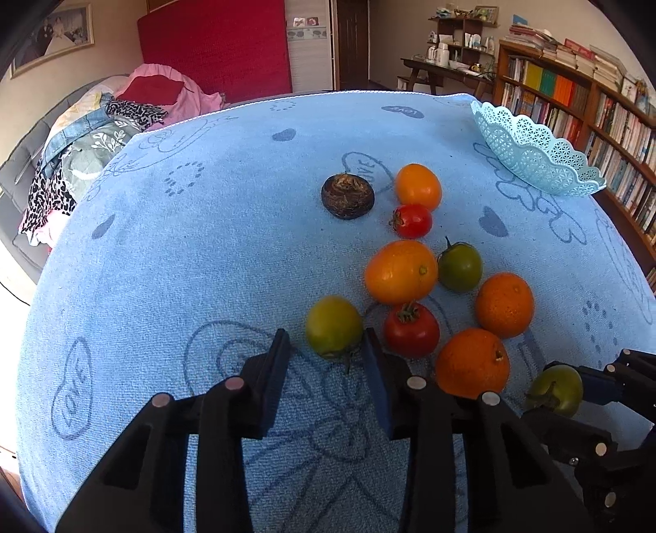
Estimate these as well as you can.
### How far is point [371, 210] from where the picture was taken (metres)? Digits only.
0.190

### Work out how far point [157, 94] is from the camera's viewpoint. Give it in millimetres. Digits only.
1038

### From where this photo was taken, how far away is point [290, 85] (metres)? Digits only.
2.361

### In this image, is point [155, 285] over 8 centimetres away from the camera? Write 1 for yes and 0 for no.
1

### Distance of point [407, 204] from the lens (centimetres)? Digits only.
16.5

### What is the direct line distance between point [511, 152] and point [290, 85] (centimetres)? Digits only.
305.1

